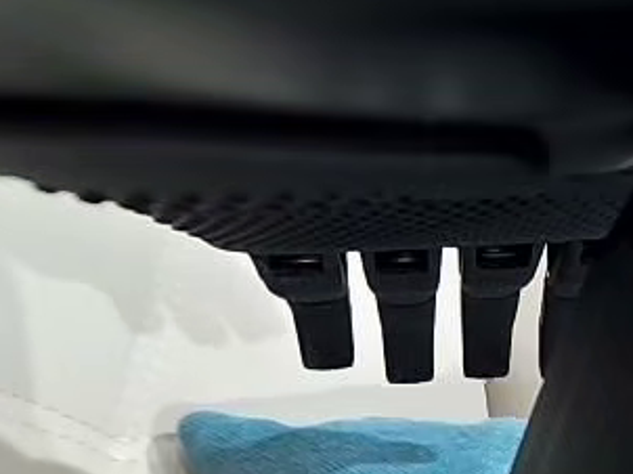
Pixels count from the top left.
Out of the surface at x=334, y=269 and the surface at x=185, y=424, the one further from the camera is the surface at x=185, y=424.
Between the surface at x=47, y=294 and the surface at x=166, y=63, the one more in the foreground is the surface at x=166, y=63.
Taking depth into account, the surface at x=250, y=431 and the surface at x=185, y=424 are 23 mm apart.
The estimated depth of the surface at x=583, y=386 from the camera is 71 mm.
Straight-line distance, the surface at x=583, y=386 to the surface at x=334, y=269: 54 mm.
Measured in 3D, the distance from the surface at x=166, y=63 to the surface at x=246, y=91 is 7 mm.
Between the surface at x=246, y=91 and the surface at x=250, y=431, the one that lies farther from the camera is the surface at x=250, y=431.
